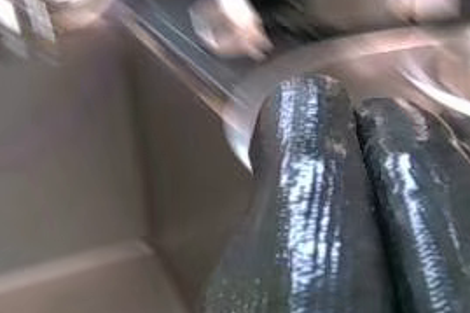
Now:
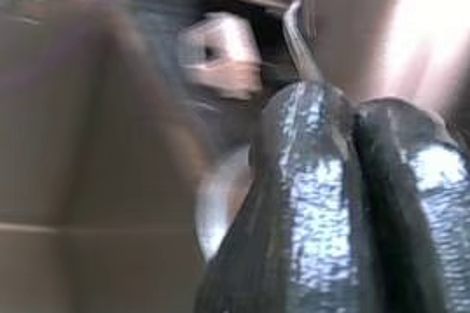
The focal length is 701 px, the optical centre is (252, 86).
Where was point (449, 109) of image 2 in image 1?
[453, 1]
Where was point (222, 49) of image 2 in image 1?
[228, 23]
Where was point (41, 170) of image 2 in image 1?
[116, 194]
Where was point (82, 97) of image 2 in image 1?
[128, 116]
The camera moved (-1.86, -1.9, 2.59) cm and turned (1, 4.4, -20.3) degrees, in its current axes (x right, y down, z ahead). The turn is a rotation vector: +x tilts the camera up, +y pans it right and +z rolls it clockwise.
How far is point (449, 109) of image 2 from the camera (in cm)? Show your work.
Match in image 1: (453, 1)
Lens distortion: small
Corrected for the turn = (453, 1) rotated by (-1, -4.4, 20.3) degrees = (411, 79)
Disparity in x = 411 - 449 = -38 px
Pixels from centre = 411 - 252 = 159 px
Depth = (focal length * move right - pixels from centre * move ahead) / disparity = (701 * (-1.86) - 159 * 2.59) / (-38) = (-1303.86 - 411.81) / (-38) = -1715.67 / (-38) = 45.1 cm
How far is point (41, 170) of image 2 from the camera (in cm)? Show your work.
Match in image 1: (116, 194)
Lens distortion: small
Corrected for the turn = (116, 194) rotated by (-1, -4.4, 20.3) degrees = (28, 144)
Disparity in y = 144 - 170 = -26 px
Pixels from centre = 144 - 86 = 58 px
Depth = (focal length * move down - pixels from centre * move ahead) / disparity = (701 * (-1.9) - 58 * 2.59) / (-26) = (-1331.9 - 150.22) / (-26) = -1482.12 / (-26) = 57.0 cm
